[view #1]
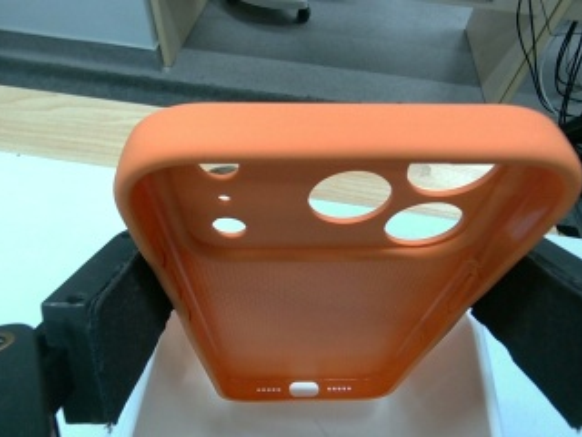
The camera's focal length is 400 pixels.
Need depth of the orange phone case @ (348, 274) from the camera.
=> 89 mm or so.
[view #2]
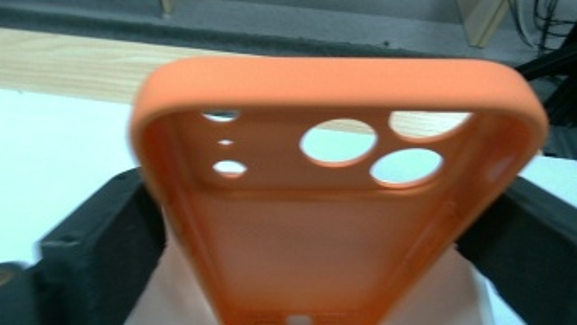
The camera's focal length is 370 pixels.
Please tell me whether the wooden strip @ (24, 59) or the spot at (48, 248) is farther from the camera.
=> That would be the wooden strip @ (24, 59).
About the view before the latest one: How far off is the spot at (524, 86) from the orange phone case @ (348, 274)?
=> Roughly 1690 mm in a straight line.
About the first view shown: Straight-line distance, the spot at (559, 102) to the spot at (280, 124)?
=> Straight line: 1681 mm.
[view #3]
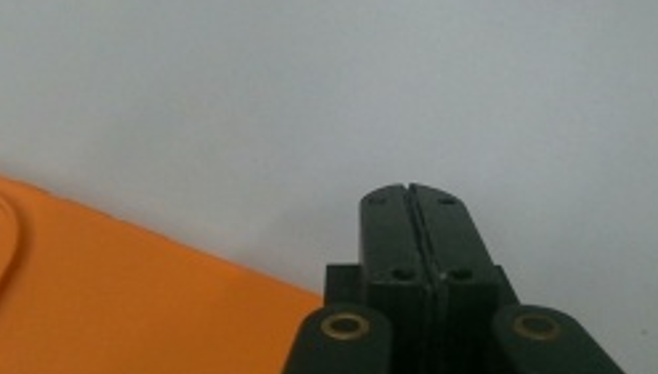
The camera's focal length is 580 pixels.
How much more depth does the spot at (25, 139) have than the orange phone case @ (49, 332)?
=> The spot at (25, 139) is 30 mm farther back.
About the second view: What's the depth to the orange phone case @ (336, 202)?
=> Approximately 87 mm.
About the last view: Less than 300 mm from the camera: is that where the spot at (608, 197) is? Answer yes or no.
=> yes
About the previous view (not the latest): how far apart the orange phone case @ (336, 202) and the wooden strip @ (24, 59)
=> Around 352 mm.
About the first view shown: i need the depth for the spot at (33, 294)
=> It's roughly 217 mm from the lens.
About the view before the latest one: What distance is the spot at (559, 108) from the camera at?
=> Its depth is about 1138 mm.
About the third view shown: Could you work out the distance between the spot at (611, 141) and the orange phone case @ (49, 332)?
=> Estimated: 120 mm.
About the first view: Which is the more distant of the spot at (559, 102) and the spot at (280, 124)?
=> The spot at (559, 102) is more distant.
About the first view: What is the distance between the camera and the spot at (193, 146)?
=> It's 53 mm away.
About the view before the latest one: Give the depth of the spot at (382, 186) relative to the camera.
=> Somewhere near 84 mm.
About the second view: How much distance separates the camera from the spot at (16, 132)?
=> Approximately 244 mm.
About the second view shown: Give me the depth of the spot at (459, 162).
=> 78 mm.
